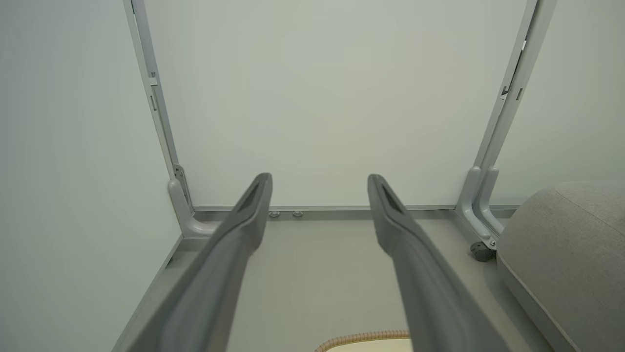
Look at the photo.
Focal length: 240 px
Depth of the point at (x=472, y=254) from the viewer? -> 72.4 centimeters
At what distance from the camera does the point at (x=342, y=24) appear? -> 55.4 centimeters
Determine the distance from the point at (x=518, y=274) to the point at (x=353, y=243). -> 40.9 centimeters
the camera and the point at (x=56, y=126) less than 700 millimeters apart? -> yep
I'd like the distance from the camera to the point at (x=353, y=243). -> 75.3 centimeters
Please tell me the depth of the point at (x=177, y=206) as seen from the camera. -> 60.9 centimeters
